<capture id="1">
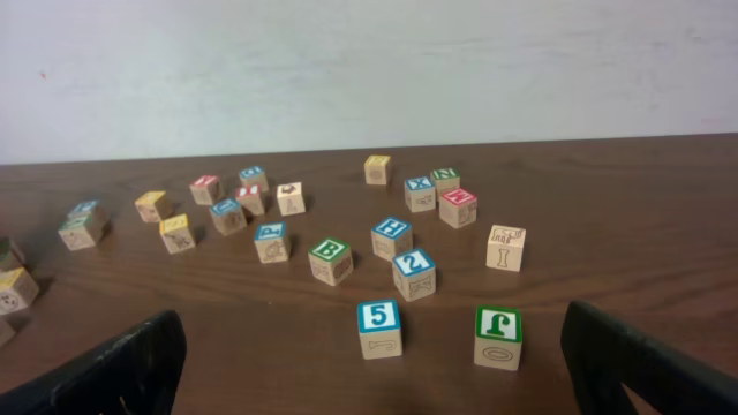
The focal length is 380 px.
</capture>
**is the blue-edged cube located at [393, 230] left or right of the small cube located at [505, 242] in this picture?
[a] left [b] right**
a

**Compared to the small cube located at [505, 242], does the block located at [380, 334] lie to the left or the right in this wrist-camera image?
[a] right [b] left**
b

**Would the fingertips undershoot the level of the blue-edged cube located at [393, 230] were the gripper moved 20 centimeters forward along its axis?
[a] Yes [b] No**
a

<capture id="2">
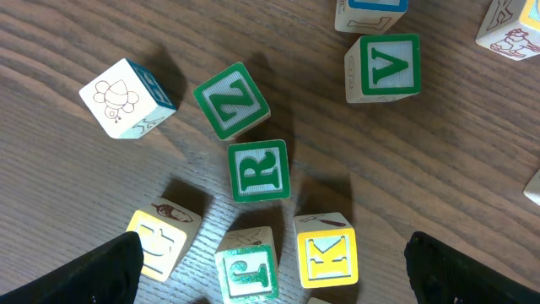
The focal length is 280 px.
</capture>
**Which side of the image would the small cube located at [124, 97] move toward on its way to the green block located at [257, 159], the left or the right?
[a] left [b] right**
b

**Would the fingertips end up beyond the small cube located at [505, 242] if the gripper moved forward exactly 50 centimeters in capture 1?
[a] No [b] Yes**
b

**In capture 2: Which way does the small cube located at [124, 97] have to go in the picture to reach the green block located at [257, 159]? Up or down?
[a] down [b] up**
a

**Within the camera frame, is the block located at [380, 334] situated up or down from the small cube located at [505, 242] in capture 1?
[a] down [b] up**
a

